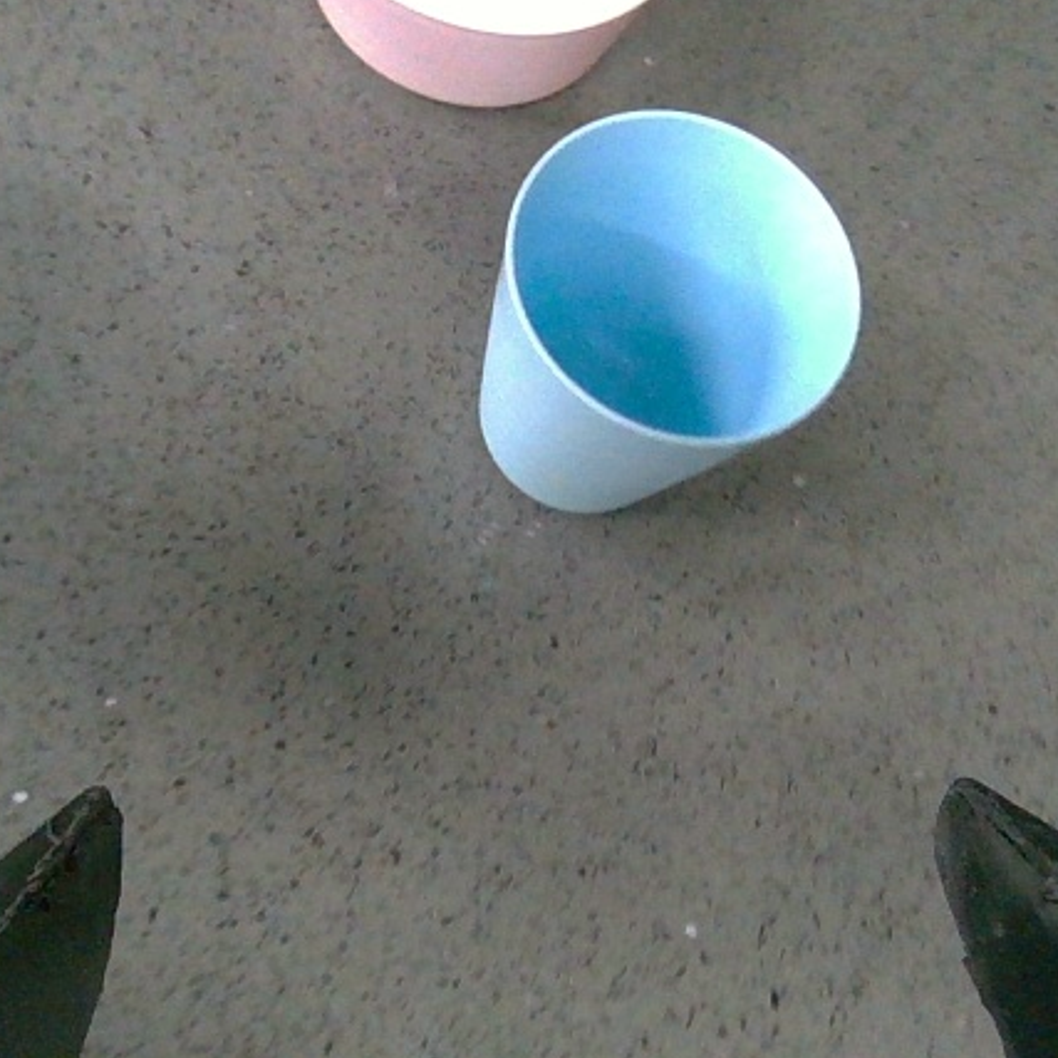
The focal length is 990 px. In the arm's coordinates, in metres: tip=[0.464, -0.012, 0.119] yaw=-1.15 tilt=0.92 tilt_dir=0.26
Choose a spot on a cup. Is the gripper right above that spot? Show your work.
Cup: pixel (677, 303)
Going straight down, the gripper lands at: (337, 908)
Offset right in the image ~ 0.072 m
Offset up in the image ~ 0.147 m
Image right, in the arm's axes = (cos(yaw), sin(yaw)) = (cos(-1.15), sin(-1.15)) = (0.408, -0.913)
Image up, in the arm's axes = (-sin(yaw), cos(yaw)) = (0.913, 0.408)
Move = offset right * image right + offset up * image up = 0.072 * (0.408, -0.913) + 0.147 * (0.913, 0.408) = (0.164, -0.006) m
New position = tip + move = (0.464, -0.012) + (0.164, -0.006) = (0.628, -0.018) m
Length of the move = sqrt(0.164**2 + (-0.006)**2) = 0.164 m
Lined up (within 0.02 m)? 0.164 >= 0.02, so no
